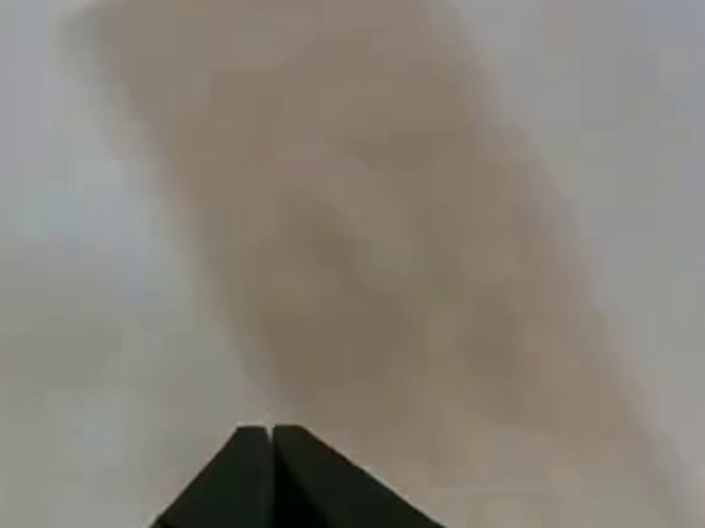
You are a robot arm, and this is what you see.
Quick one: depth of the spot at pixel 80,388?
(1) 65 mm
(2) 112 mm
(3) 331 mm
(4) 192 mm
(2)
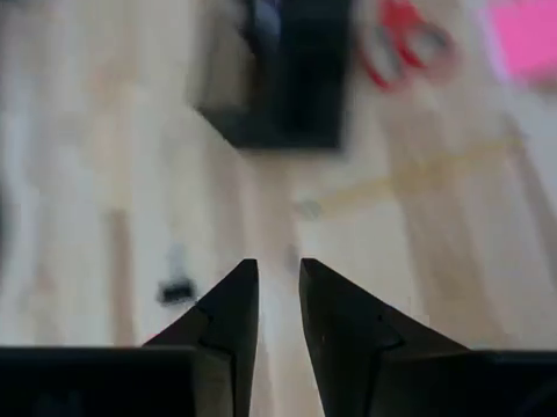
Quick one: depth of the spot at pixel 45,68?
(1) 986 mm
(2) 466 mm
(2)
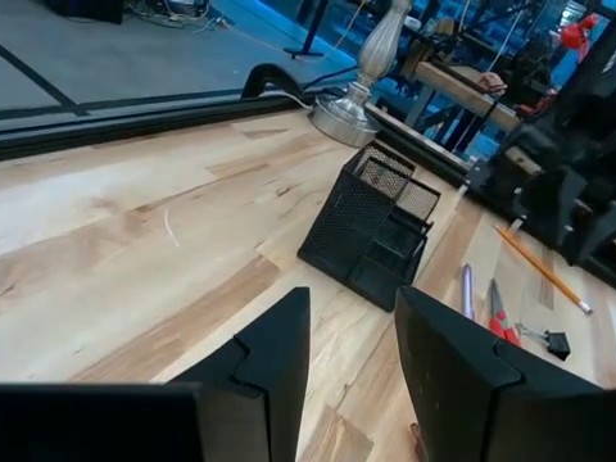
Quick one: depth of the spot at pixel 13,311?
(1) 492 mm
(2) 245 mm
(2)
